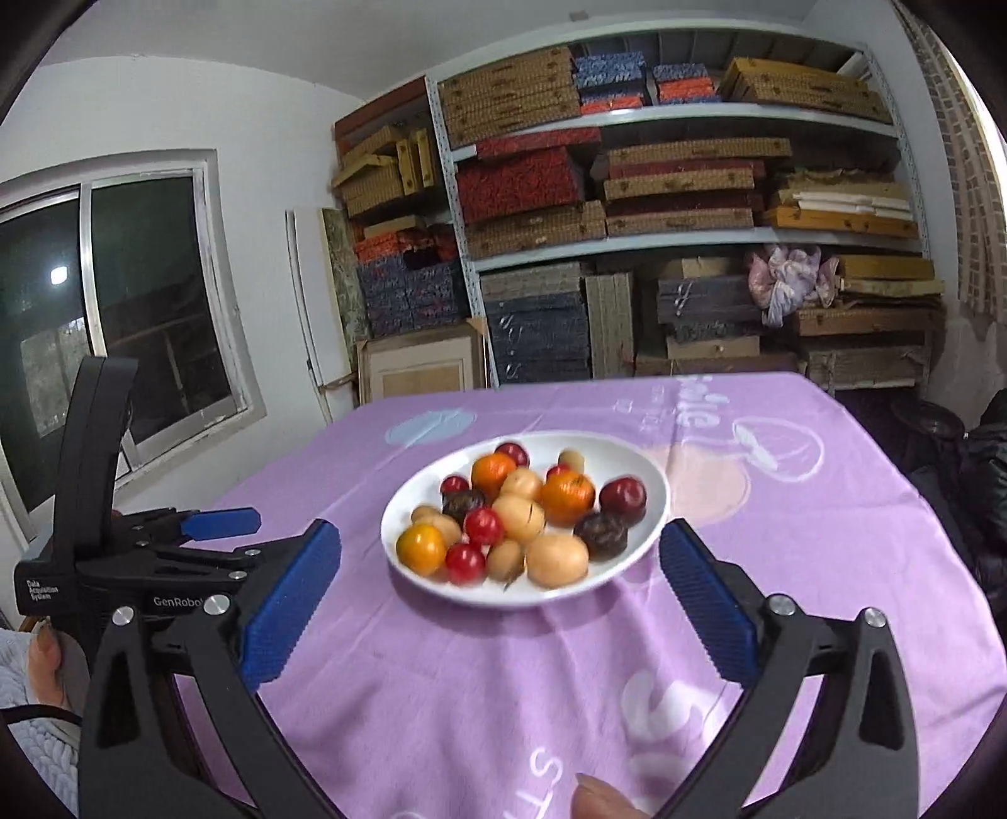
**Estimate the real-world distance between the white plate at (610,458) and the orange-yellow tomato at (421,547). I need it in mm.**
The orange-yellow tomato at (421,547) lies at a distance from the white plate at (610,458) of about 216 millimetres.

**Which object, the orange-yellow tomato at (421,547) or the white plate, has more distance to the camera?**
Comparing the orange-yellow tomato at (421,547) with the white plate, the object at greater depth is the white plate.

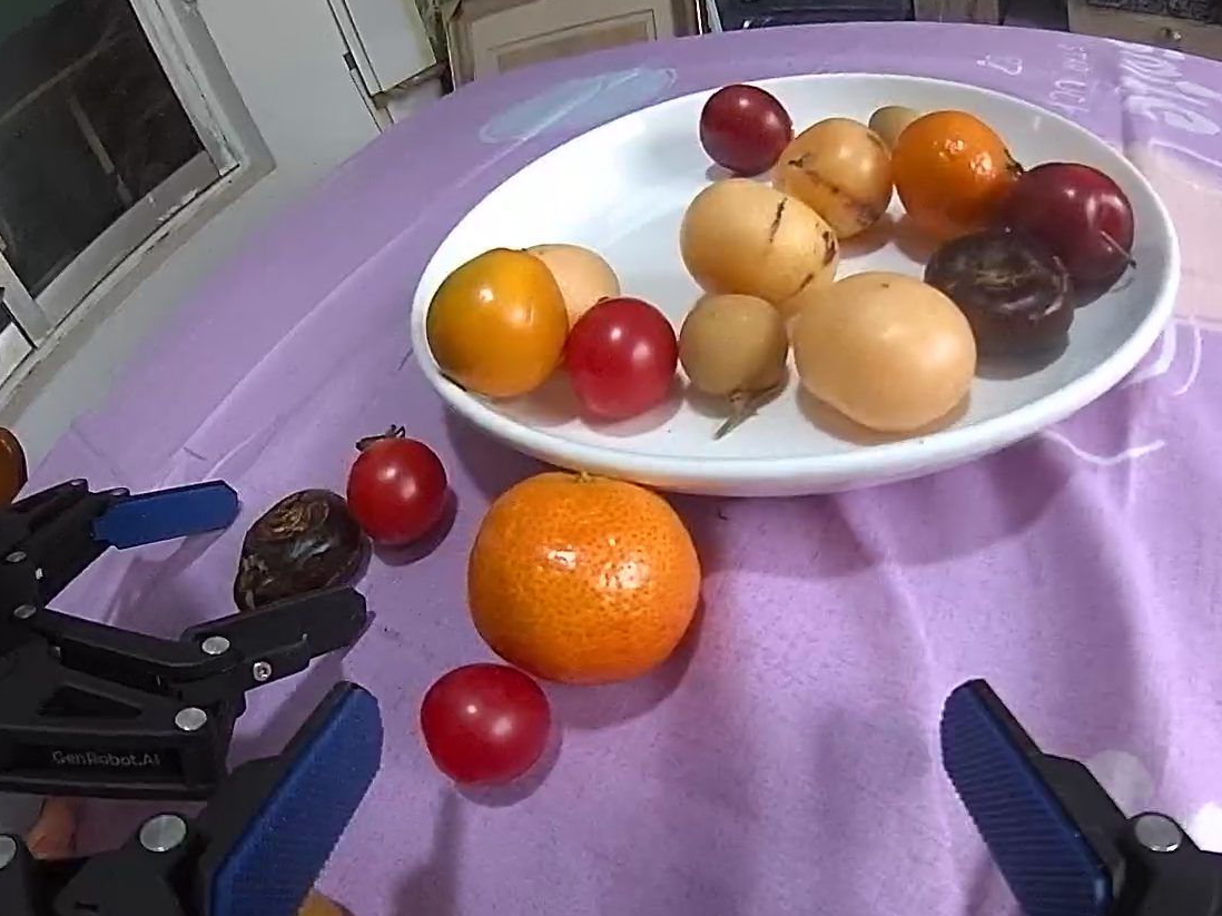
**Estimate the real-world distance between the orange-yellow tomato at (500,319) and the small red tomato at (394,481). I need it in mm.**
The small red tomato at (394,481) lies at a distance from the orange-yellow tomato at (500,319) of about 55 millimetres.

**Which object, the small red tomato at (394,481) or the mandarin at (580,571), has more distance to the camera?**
Comparing the small red tomato at (394,481) with the mandarin at (580,571), the object at greater depth is the small red tomato.

